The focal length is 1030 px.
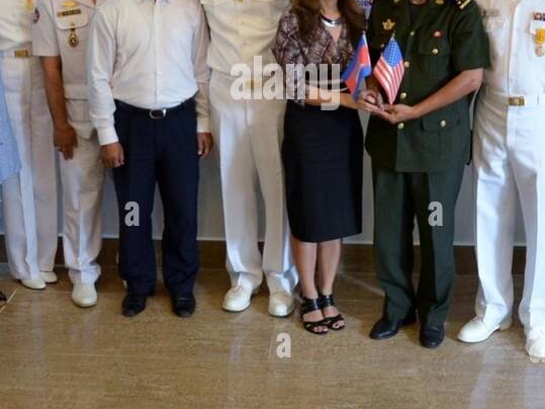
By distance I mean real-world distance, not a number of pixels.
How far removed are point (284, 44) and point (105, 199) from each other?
1558 mm

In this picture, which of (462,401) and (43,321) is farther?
(43,321)

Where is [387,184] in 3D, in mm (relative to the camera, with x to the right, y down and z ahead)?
(472, -82, 4195)

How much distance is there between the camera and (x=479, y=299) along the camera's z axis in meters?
4.39

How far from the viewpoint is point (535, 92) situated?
3.96m

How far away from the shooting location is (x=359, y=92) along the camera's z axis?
13.2 feet

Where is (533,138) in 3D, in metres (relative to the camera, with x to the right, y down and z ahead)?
(1.02, -0.26, 4.01)

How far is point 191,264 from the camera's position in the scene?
461 centimetres

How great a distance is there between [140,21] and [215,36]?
337 millimetres

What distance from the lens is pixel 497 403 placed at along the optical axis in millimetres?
3775

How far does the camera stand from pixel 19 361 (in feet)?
13.6

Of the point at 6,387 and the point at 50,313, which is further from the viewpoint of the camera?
the point at 50,313

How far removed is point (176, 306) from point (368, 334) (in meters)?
0.87

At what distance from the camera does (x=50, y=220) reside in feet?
15.9

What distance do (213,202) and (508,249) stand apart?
1.55m

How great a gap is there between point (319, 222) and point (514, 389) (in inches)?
39.6

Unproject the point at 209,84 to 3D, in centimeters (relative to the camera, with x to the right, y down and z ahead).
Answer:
(-27, -52, 446)

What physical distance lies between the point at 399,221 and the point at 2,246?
2182mm

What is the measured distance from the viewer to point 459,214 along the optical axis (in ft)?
16.6

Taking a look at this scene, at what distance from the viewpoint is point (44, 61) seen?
14.6 ft
